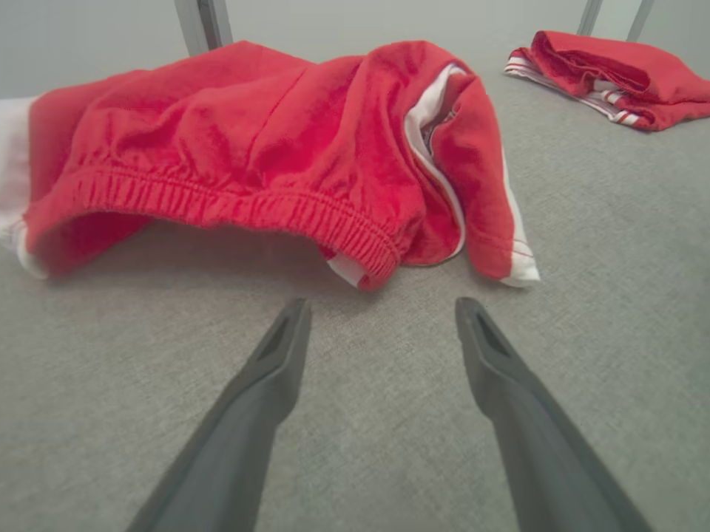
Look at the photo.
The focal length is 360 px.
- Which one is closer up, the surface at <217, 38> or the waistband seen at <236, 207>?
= waistband seen at <236, 207>
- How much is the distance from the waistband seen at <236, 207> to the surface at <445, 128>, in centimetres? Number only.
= 8.9
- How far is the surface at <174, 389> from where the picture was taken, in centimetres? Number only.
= 12.6
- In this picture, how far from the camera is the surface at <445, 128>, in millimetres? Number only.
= 151
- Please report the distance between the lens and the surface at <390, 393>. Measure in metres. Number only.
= 0.128
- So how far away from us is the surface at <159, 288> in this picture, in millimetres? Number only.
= 158
